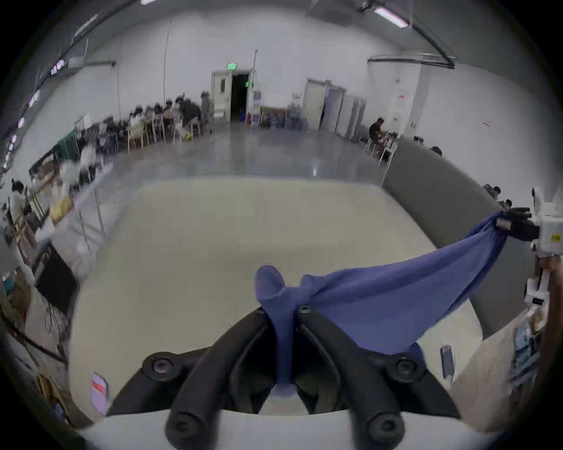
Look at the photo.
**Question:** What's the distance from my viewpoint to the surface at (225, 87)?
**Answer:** 177 in

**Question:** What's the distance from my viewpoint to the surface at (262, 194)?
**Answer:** 38 in

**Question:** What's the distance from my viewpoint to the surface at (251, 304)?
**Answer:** 19 in

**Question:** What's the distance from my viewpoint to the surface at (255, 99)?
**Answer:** 191 in

